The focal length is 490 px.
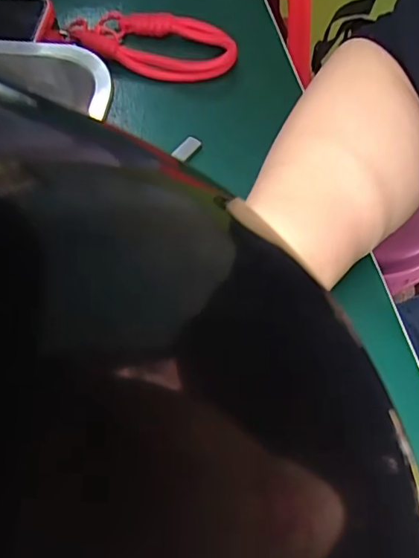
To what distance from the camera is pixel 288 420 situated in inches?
10.25

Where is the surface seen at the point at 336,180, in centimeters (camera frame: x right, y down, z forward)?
(5.8, -4.2, 23.0)

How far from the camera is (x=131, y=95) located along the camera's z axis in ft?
1.203

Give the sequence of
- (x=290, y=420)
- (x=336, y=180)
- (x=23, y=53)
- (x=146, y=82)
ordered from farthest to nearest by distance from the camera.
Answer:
(x=146, y=82) → (x=23, y=53) → (x=290, y=420) → (x=336, y=180)

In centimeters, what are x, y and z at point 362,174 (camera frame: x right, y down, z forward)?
(7.1, -4.6, 23.4)

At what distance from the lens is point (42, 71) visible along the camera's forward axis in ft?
1.095

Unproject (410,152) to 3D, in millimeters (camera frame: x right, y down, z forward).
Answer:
(95, -57, 243)

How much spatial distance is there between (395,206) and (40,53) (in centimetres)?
23.5

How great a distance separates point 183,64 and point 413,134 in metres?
0.177

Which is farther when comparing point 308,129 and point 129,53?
point 129,53

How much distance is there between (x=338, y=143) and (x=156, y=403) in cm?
16.4

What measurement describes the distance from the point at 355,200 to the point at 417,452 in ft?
0.426

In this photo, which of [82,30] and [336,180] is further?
[82,30]

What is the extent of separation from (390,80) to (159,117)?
159 millimetres

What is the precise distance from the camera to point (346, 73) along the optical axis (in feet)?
0.873

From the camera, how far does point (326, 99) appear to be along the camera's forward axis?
0.258 m

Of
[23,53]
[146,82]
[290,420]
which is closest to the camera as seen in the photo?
[290,420]

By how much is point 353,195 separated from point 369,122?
0.038 metres

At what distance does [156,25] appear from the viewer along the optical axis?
387 millimetres

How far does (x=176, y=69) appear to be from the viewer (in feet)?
1.190

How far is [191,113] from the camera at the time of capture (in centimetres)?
35.8

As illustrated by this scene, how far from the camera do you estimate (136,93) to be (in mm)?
368

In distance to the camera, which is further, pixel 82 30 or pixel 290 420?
pixel 82 30
